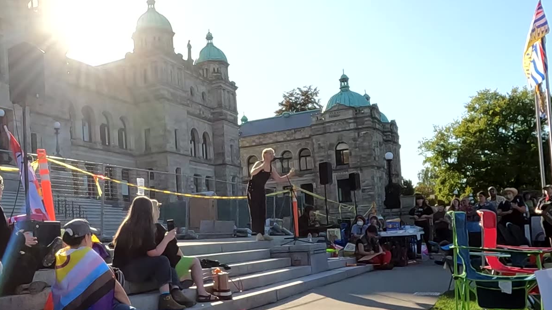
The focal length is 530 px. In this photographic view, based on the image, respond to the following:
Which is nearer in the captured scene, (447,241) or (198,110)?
(447,241)

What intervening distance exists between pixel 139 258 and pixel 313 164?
49.7 metres

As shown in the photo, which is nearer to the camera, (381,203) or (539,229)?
(539,229)

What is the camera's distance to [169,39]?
140ft

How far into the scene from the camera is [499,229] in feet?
35.3

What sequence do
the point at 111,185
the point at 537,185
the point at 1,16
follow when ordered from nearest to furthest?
the point at 111,185
the point at 1,16
the point at 537,185

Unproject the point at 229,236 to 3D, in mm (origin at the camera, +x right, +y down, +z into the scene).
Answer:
(-1402, 2456, 15933)

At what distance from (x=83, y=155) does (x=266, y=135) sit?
27023 millimetres

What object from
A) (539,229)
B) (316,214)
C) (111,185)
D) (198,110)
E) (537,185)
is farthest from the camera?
(198,110)

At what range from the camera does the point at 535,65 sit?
1602 centimetres

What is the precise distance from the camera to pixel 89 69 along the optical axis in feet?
118

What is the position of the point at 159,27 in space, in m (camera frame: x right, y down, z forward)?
(-9.09, -9.98, 41.81)

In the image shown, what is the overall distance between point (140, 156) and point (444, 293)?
34234 millimetres

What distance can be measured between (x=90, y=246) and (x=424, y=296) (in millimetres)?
5535

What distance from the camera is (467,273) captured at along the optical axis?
15.4 ft

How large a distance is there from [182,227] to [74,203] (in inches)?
123

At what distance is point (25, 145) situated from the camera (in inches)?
250

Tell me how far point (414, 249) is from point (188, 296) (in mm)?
10129

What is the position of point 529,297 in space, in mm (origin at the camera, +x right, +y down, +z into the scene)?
(2220, 1247, 4623)

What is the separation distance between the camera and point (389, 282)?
9865mm

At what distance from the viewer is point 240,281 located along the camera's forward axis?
7893 millimetres

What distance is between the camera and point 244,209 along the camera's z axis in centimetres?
2145
